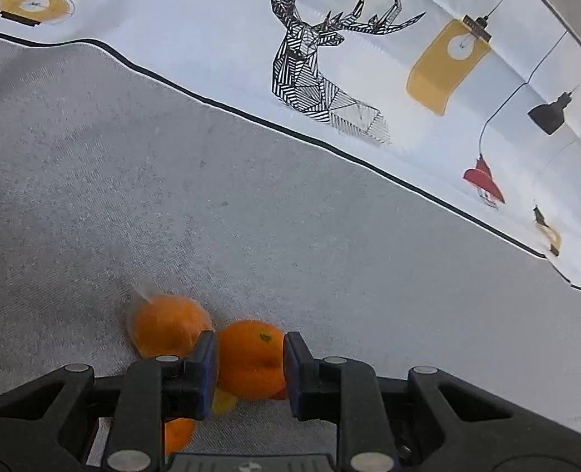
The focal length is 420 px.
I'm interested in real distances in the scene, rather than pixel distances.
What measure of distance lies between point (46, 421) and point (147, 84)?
239 mm

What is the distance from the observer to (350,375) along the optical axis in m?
0.098

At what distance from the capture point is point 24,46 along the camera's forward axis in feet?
0.697

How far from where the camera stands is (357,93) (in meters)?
0.376

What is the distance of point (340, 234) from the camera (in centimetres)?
29.8

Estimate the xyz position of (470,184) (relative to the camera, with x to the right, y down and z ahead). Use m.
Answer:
(0.200, -0.056, 0.425)

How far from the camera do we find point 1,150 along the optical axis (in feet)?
0.601

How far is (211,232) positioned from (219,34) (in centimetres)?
18.1

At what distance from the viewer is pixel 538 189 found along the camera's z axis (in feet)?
1.707

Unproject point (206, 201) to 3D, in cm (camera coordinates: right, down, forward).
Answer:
(-5.1, -2.1, 24.8)

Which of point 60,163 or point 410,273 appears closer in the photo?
point 60,163

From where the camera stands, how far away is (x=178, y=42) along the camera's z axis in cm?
28.3

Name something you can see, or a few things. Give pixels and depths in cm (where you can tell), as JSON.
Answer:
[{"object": "orange", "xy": [251, 356]}, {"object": "grey cloth", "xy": [42, 203], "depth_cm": 19.0}]

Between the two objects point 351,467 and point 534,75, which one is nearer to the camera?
point 351,467

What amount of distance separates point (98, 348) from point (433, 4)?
0.412 meters

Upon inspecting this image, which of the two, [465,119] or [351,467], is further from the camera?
[465,119]

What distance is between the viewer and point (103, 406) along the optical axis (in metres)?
0.086
